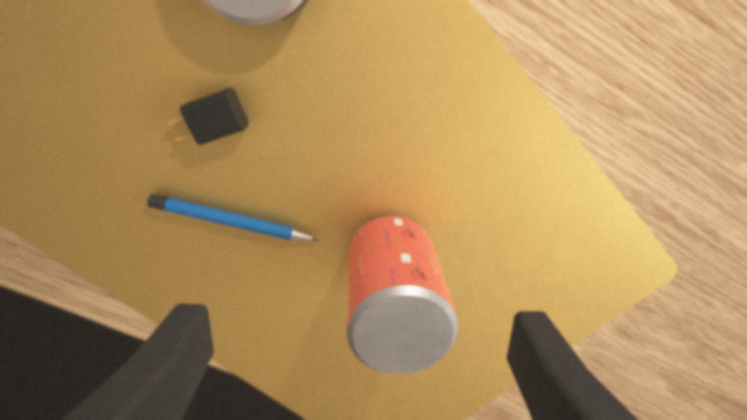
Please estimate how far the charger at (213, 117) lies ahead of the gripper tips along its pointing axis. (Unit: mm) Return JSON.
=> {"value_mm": 208}
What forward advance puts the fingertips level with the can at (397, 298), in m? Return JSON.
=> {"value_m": 0.129}
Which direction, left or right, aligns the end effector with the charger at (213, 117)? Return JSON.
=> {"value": "left"}
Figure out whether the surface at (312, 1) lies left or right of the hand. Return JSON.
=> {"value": "left"}
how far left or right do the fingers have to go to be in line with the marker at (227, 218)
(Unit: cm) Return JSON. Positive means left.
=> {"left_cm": 11.4}
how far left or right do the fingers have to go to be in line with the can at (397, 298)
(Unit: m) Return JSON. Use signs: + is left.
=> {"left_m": -0.019}
